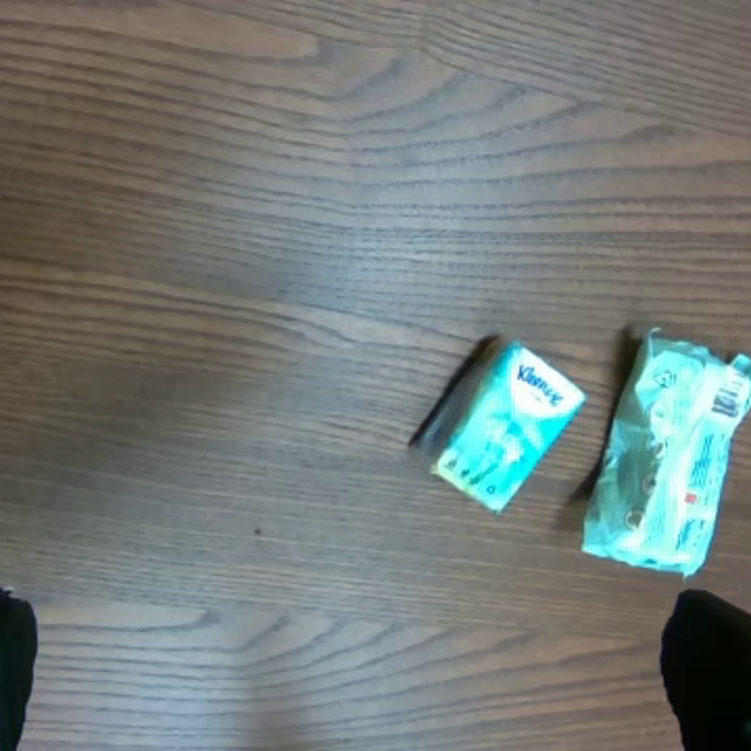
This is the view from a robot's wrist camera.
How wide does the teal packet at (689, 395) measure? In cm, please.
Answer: approximately 6 cm
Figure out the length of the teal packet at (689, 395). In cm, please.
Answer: approximately 12 cm
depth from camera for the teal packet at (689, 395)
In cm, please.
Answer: approximately 34 cm
